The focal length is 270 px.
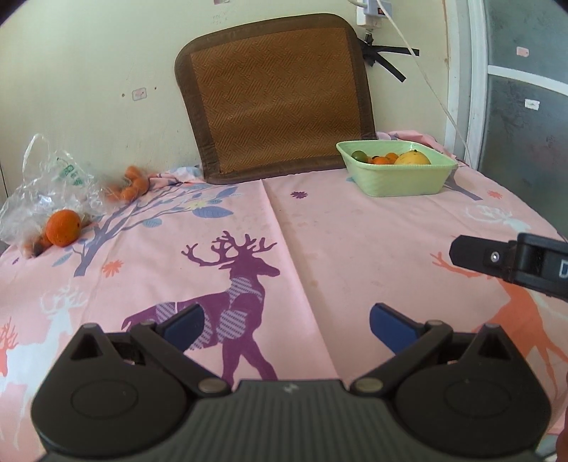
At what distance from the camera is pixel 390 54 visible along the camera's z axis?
1.564 ft

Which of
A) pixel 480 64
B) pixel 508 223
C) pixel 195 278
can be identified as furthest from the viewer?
pixel 480 64

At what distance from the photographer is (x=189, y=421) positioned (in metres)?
0.045

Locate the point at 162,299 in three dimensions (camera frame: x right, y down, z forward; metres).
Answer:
(-0.127, 0.053, 0.235)

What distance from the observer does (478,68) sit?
407 mm

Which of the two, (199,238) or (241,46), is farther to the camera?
(241,46)

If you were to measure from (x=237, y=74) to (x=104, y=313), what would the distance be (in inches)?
19.13

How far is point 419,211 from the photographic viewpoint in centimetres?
33.3

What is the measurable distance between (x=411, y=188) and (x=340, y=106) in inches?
10.76

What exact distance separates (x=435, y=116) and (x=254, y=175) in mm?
520

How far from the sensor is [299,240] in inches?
11.83

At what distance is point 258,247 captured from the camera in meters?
0.296

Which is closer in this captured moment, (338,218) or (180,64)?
(338,218)

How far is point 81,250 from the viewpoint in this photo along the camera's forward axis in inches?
12.80

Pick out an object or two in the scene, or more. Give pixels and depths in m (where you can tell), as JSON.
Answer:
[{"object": "pale green tub", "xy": [401, 181], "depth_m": 0.354}, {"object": "brown woven mat", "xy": [277, 95], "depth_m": 0.489}, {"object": "yellow fruit", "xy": [412, 158], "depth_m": 0.356}, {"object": "clear plastic bag", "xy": [46, 188]}, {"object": "orange", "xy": [63, 227], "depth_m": 0.326}]

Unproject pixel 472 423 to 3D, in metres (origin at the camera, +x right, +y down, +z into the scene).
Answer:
(0.041, 0.040, 0.039)

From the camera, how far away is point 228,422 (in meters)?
0.046

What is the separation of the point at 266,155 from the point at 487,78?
0.579 m
